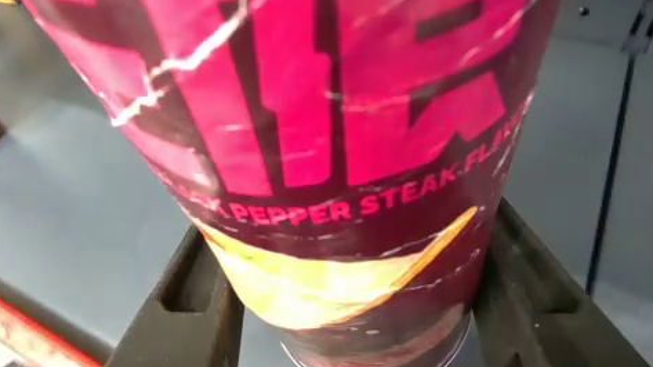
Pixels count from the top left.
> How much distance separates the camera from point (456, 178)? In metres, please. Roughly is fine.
About 0.06 m.
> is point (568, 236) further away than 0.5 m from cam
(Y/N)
N.
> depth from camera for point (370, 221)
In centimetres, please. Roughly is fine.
About 6 cm.
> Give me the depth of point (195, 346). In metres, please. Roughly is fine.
About 0.08 m.
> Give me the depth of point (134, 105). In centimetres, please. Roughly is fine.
About 5 cm.
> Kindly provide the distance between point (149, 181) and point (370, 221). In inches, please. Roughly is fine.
About 11 in.
